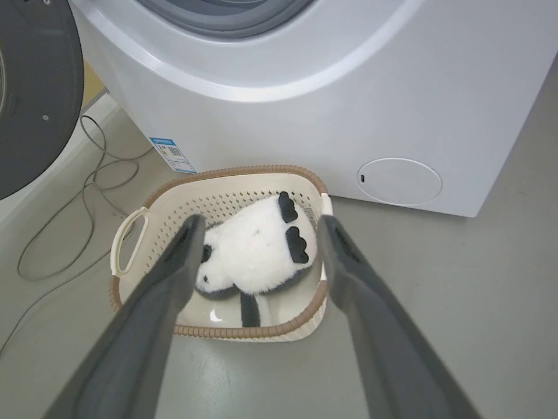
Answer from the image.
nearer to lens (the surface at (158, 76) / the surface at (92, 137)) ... The surface at (158, 76)
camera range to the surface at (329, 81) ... 0.331 m
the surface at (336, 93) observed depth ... 0.340 m
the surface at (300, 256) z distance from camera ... 0.392 m
